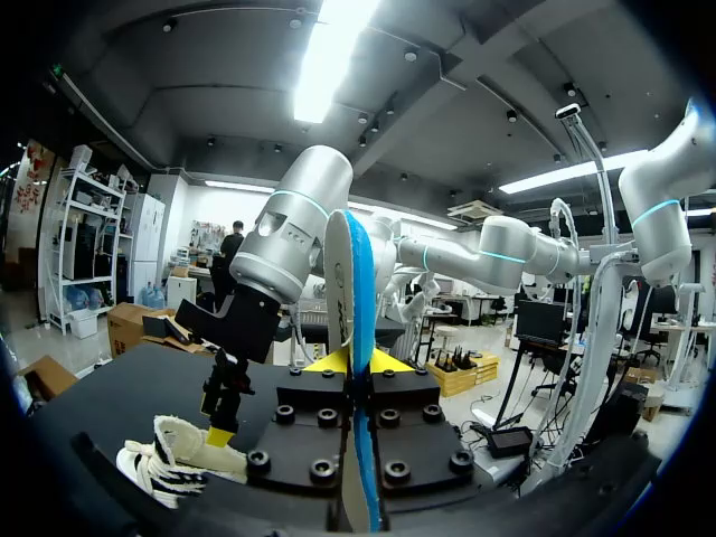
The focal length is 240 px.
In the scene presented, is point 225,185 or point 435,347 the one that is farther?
point 225,185

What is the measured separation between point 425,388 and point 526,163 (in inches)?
191.46

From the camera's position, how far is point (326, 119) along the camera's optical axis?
3.149 m

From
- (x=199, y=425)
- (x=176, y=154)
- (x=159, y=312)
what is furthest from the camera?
(x=176, y=154)

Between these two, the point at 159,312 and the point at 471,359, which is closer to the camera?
the point at 159,312

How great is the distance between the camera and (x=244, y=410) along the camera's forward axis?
0.393 metres

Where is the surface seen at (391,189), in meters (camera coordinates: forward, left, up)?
(4.984, -0.670, 1.603)

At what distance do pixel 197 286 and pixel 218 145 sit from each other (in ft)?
9.222

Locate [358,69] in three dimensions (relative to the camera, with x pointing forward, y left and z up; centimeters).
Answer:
(206.9, 2.1, 223.7)

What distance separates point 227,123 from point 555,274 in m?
4.528

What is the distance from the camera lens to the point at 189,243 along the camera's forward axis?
404.5 centimetres

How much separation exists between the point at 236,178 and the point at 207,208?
1022 mm

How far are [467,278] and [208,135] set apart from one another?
15.928 ft

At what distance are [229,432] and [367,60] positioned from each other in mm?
2983

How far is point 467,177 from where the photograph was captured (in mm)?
4466

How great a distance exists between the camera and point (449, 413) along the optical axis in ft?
5.238

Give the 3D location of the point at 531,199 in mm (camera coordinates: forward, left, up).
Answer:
(4022, -3730, 1373)

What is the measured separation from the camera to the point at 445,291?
619.7 centimetres

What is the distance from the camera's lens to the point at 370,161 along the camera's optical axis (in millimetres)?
3778

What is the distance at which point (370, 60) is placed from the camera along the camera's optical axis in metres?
1.907

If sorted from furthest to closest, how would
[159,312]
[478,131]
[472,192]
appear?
[472,192] > [478,131] > [159,312]

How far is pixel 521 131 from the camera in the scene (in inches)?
100.98

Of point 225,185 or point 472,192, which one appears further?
point 472,192
